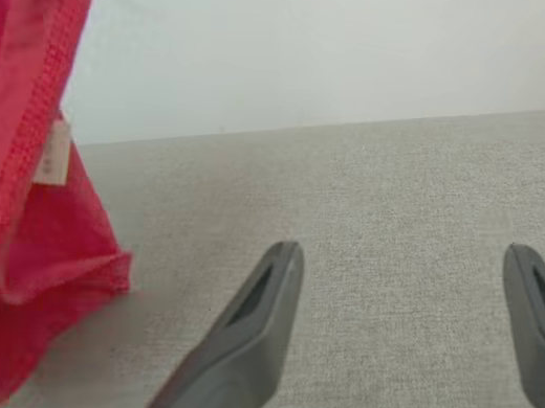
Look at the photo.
Please report the distance between the lens and point (x=84, y=307). Give it in cm. Answer in JSON.
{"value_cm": 25.9}
Along the viewing direction, how far away is point (x=144, y=193), in cm? Answer in JSON.
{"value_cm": 35.8}
point (x=486, y=314) or point (x=123, y=61) nearer to camera
Answer in JSON.
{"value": "point (x=486, y=314)"}
